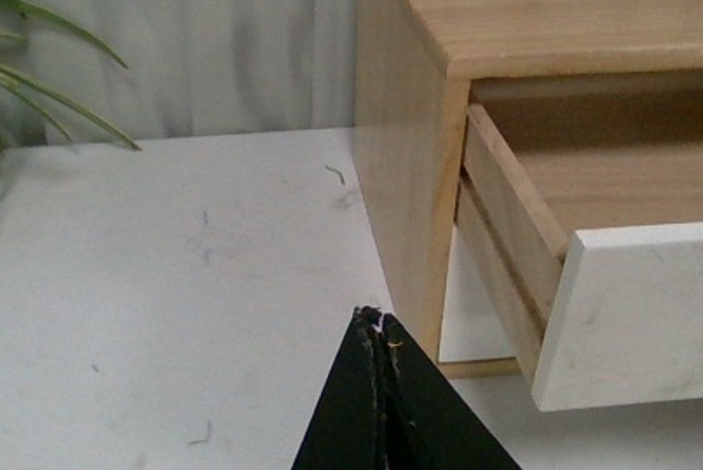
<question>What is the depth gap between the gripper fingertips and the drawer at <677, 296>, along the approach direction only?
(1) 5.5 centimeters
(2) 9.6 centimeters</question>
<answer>2</answer>
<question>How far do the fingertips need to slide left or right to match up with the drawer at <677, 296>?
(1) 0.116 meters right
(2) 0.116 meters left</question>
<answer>1</answer>
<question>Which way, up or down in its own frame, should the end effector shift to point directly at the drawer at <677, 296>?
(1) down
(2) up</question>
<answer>1</answer>
